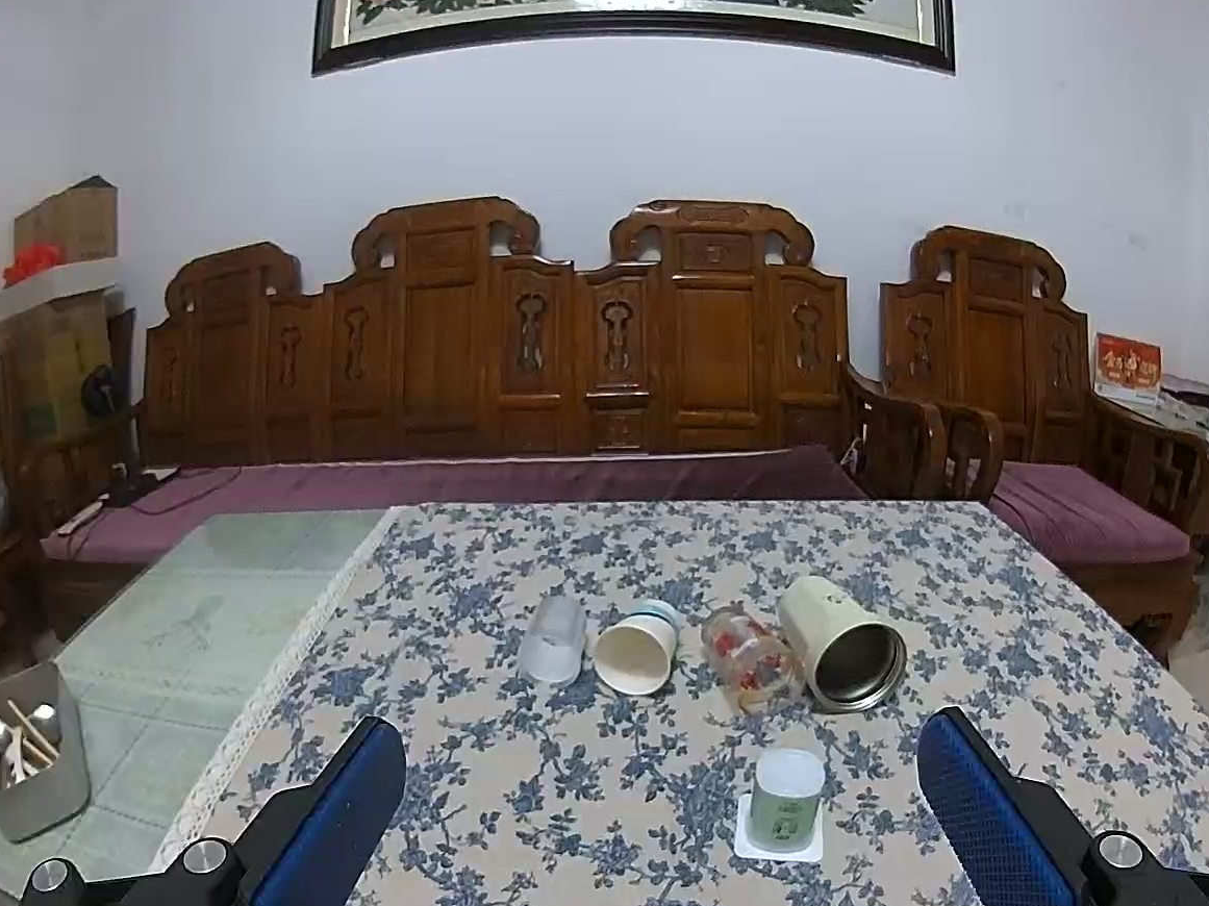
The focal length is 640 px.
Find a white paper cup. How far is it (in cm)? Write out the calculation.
Pixel: (638, 650)
Edge pixels: (599, 635), (673, 655)
Size in pixels = √((673 - 599)² + (655 - 635)²) = 77 px
Real size ≈ 6.8 cm
Distance = focal length × real size / size in pixels = 640 × 6.8 / 77 = 56.5 cm
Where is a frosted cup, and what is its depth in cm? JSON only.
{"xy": [788, 786], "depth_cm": 39.2}
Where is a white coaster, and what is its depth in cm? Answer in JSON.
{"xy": [811, 852], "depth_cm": 40.7}
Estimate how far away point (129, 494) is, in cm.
132.2
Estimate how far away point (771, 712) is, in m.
0.55
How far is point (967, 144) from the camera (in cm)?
142.3
